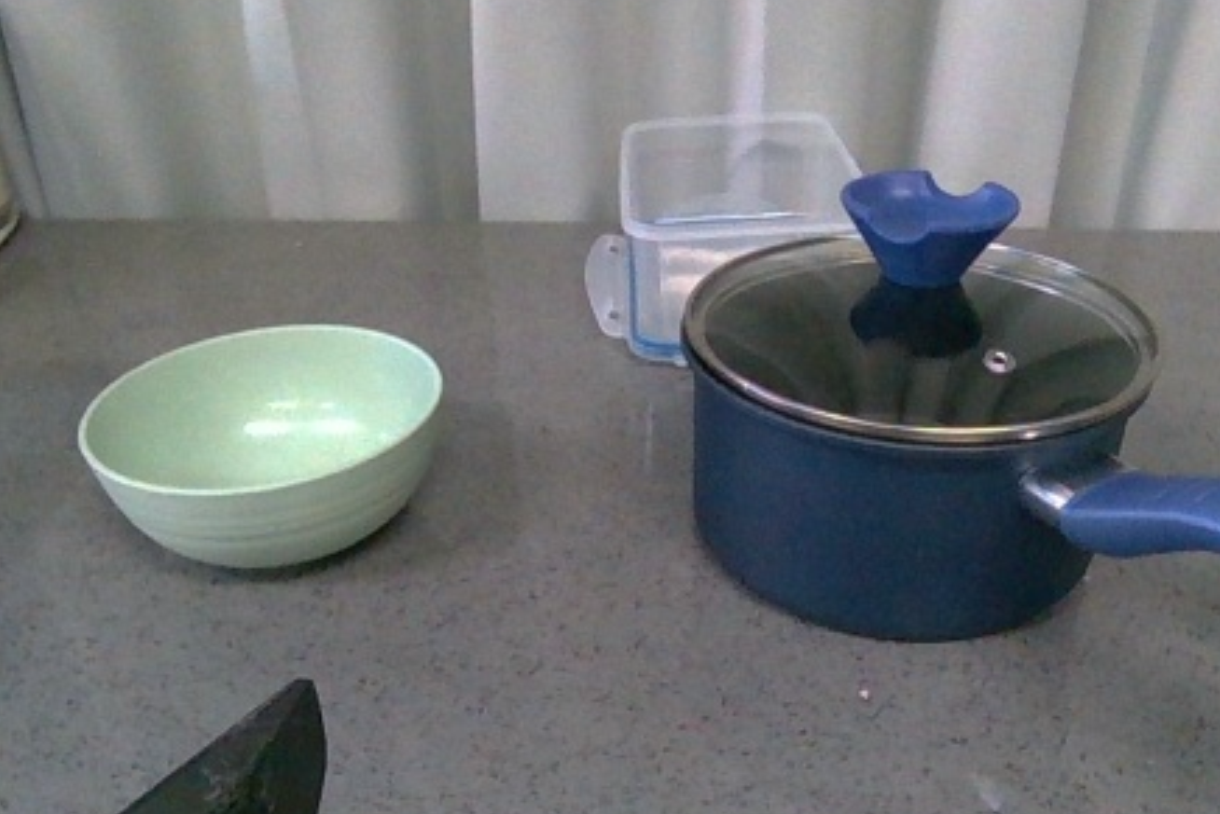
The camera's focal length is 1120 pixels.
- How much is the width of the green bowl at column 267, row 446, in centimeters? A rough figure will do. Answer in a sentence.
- It measures about 13 cm.
